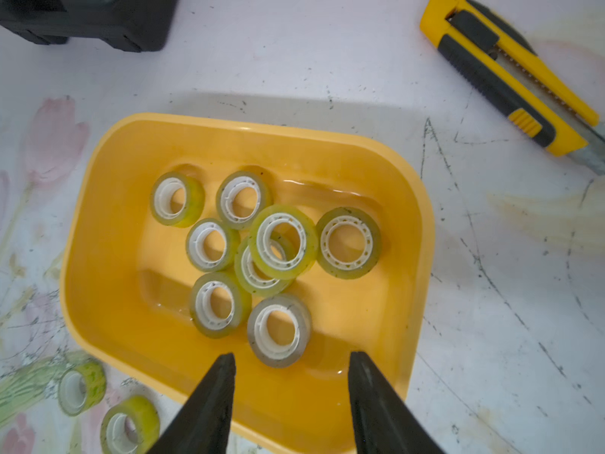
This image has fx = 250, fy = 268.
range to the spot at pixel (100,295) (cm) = 21.0
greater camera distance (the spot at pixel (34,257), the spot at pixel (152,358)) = spot at pixel (34,257)
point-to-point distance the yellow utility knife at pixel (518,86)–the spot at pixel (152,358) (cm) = 30.0
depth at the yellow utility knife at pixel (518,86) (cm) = 16.8
